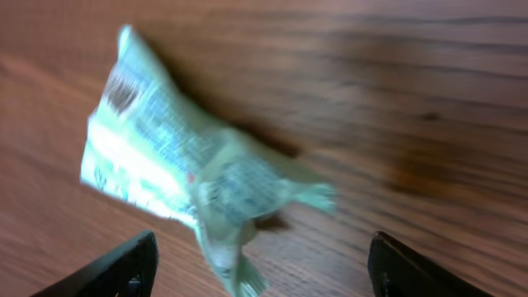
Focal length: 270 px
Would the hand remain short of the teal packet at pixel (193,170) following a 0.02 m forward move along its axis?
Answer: yes
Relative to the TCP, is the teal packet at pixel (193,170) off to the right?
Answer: no
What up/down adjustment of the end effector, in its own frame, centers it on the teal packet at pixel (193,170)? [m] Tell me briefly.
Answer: Just 0.013 m up.
